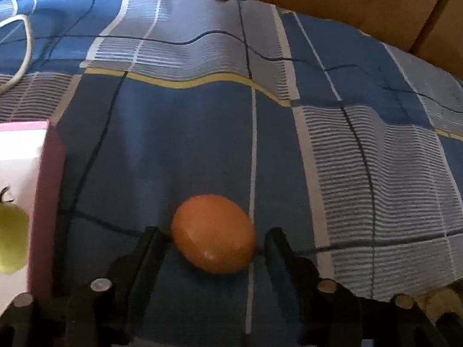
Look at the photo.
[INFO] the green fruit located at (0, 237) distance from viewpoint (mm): 86
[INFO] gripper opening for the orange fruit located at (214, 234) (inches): 1.5
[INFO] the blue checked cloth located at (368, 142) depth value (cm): 17.4
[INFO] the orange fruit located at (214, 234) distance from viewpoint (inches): 4.2
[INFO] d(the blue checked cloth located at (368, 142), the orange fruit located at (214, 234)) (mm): 139
